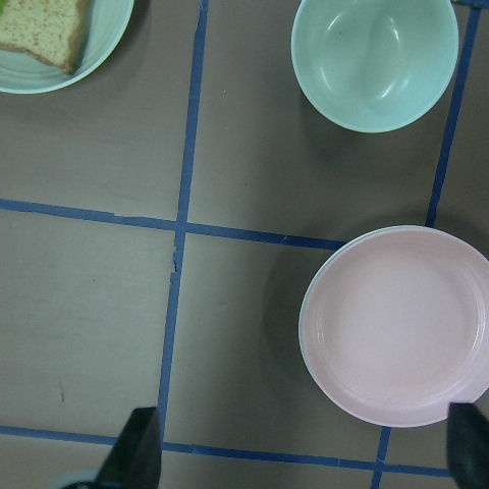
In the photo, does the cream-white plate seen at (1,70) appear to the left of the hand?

yes

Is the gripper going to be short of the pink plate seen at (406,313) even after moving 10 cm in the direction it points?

yes

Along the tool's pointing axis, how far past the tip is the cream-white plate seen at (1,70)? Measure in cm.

~28.0 cm

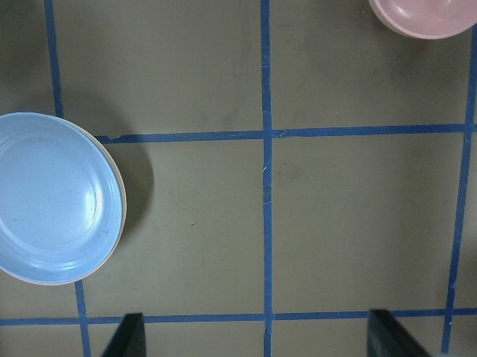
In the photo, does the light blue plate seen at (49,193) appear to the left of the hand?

yes

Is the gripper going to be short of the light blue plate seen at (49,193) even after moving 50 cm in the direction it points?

no

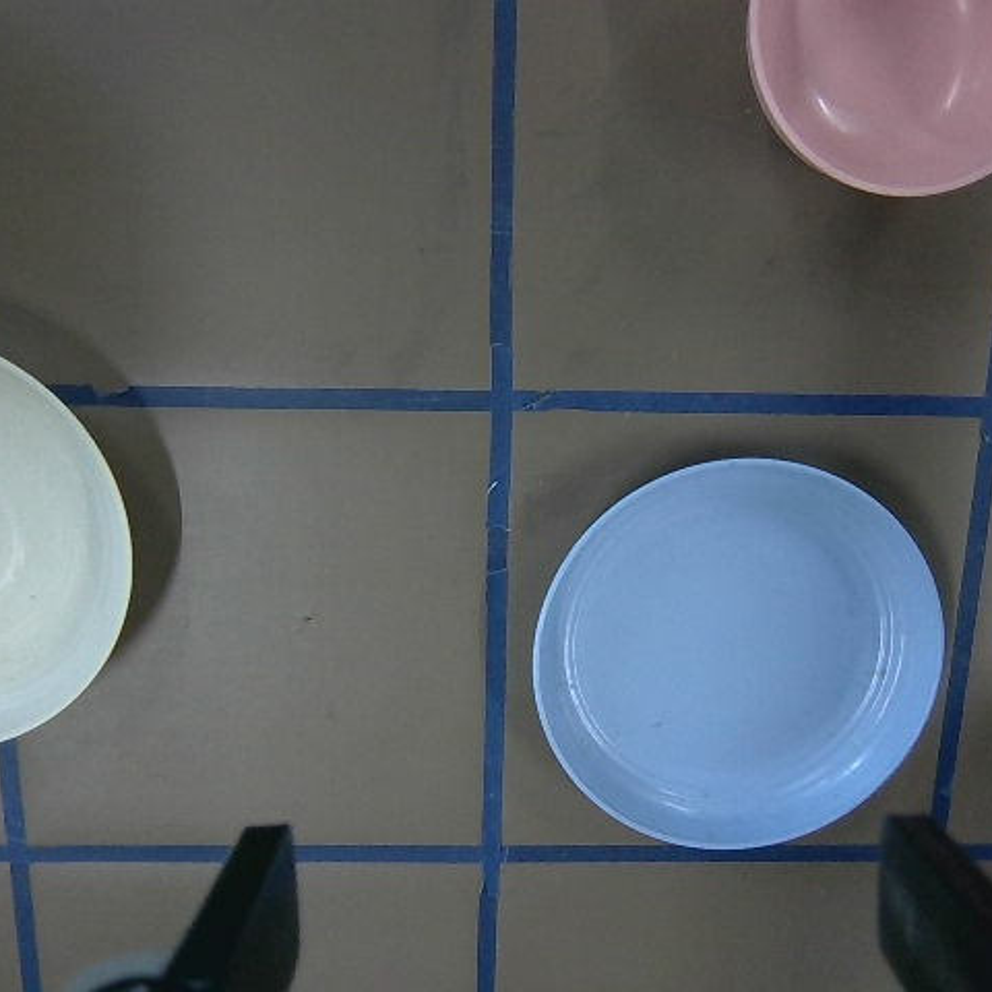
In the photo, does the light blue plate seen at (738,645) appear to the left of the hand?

no

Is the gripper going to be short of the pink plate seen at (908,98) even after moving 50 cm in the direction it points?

no

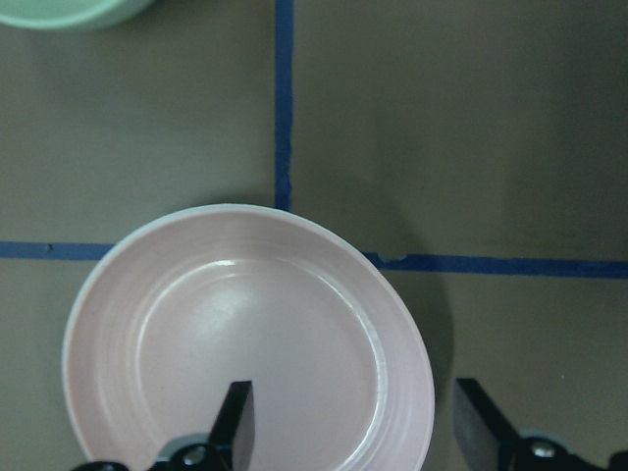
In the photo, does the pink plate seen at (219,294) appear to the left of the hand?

yes

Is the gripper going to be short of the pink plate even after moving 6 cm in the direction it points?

yes

